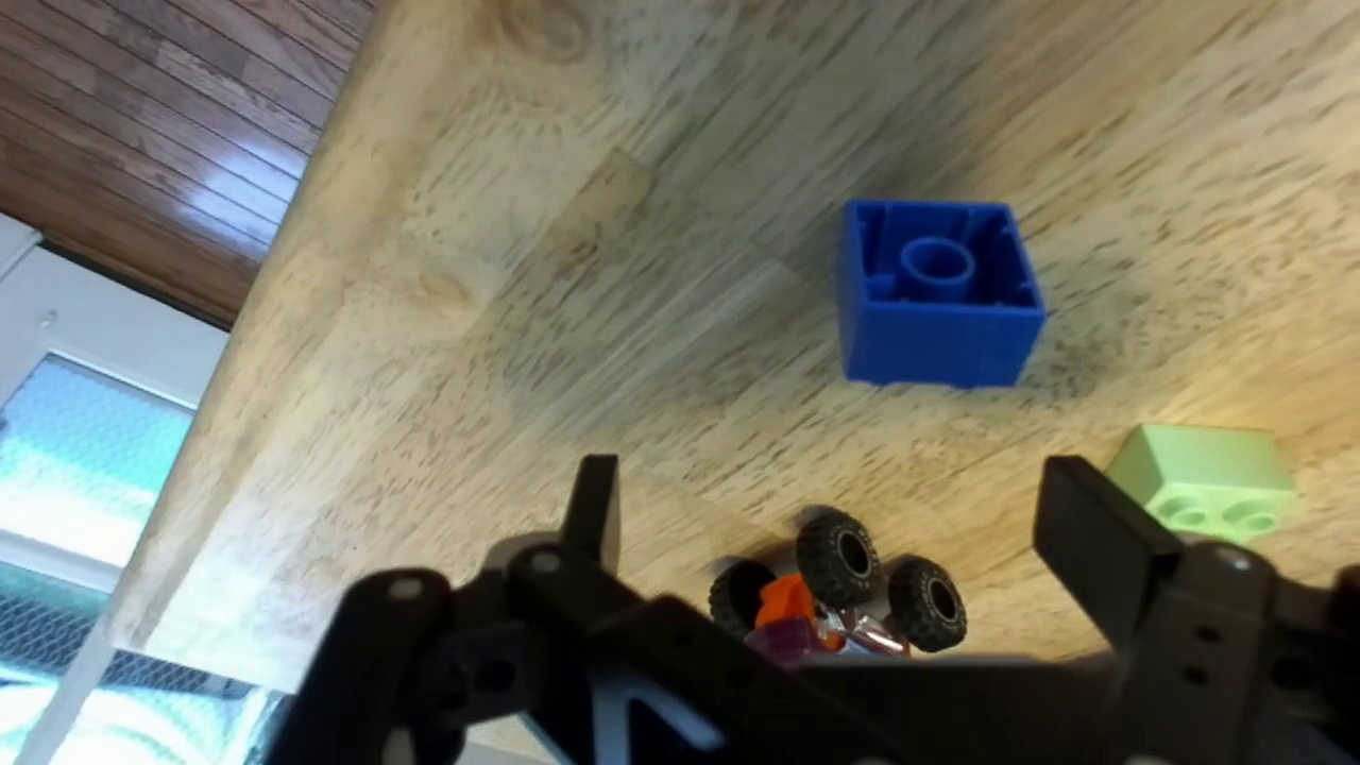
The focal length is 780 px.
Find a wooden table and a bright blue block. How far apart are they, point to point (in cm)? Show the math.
Wooden table: at (647, 360), depth ≈ 19.4 cm
Bright blue block: at (934, 344), depth ≈ 13.8 cm
Offset across the image ≈ 5.4 cm
Depth offset = 19.4 − 13.8 = 5.6 cm
Distance = √(offset across the image² + depth offset²) = √(5.4² + 5.6²) = 7.8 cm
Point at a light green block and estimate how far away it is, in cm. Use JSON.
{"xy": [1211, 479], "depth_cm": 18.8}
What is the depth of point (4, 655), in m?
1.20
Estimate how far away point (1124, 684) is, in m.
0.08
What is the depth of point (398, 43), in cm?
13.9
